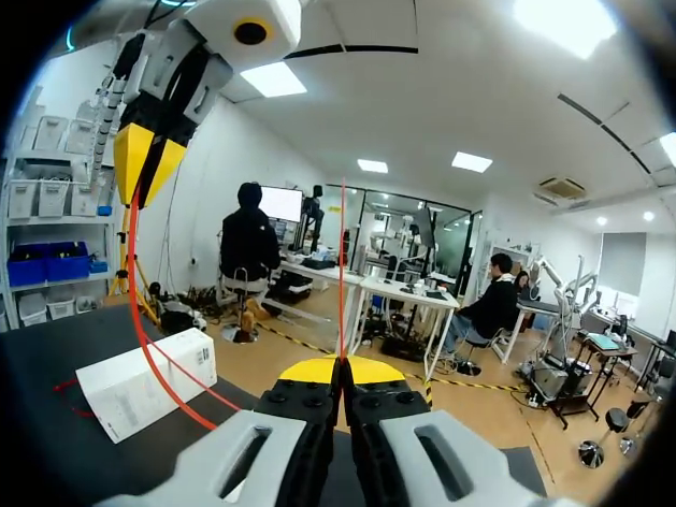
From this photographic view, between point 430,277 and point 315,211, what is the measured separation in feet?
6.347

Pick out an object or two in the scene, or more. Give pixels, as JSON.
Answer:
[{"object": "tape", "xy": [135, 302]}]

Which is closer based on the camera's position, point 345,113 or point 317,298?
point 345,113

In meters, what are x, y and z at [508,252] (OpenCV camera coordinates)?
(3.233, -0.031, 3.410)

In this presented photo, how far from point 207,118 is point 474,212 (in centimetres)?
568.3

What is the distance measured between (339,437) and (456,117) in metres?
2.808

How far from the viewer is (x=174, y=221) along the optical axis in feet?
6.789

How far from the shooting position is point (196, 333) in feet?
1.147

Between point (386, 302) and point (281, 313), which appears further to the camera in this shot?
point (386, 302)

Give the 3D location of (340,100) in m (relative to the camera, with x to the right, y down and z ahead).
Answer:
(0.017, -1.839, 2.275)

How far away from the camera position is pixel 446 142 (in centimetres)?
261.1

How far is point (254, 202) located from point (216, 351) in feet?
4.064

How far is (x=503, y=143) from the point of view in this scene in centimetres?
201.4

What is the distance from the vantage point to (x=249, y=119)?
2810 mm

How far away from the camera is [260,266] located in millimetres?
1718

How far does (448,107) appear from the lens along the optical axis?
1.835 metres

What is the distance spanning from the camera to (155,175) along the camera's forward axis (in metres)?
0.100

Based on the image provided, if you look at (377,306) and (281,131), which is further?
(281,131)
